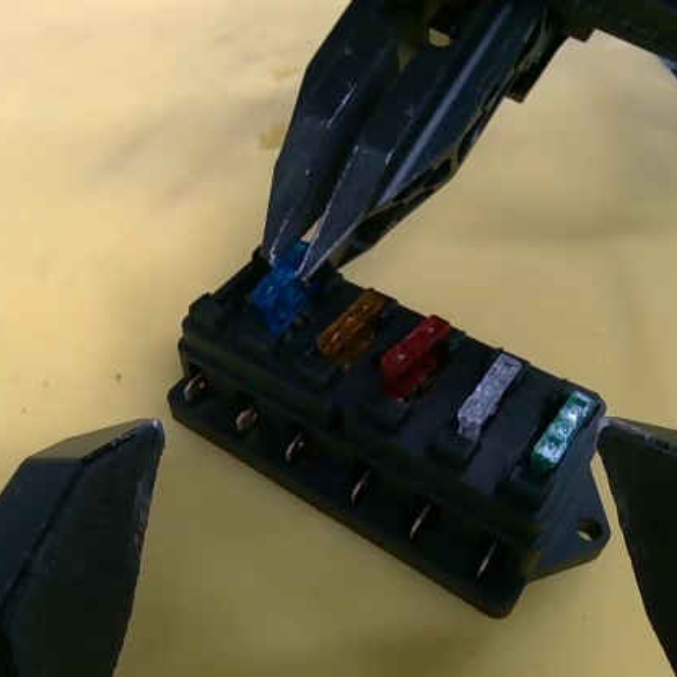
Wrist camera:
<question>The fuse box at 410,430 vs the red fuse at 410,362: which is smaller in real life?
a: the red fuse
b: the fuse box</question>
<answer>a</answer>
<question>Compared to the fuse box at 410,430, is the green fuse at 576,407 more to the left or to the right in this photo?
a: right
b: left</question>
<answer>a</answer>
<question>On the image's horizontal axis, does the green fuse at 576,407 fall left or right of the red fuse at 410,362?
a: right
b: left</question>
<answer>a</answer>
